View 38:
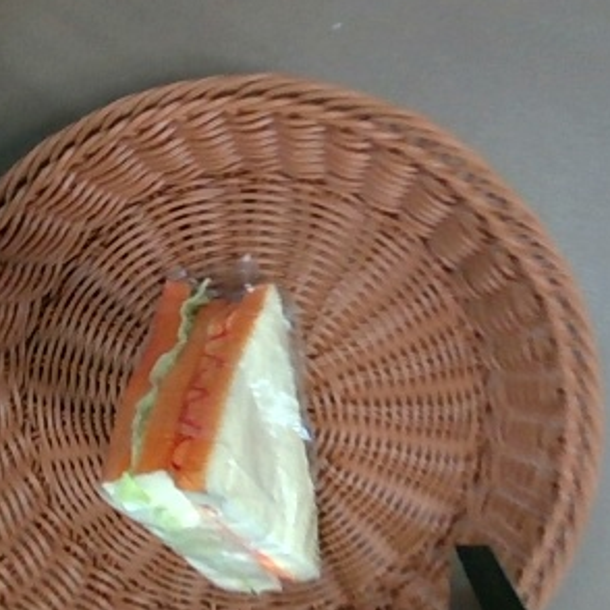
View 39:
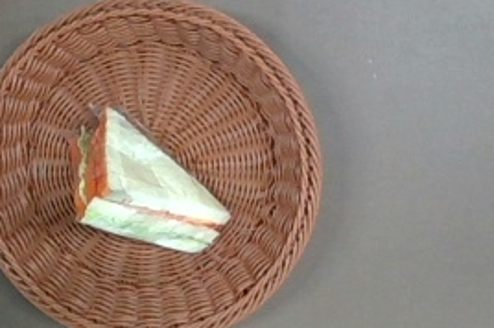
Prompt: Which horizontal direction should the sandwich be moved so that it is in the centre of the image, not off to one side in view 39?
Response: right

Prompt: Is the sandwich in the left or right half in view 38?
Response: left

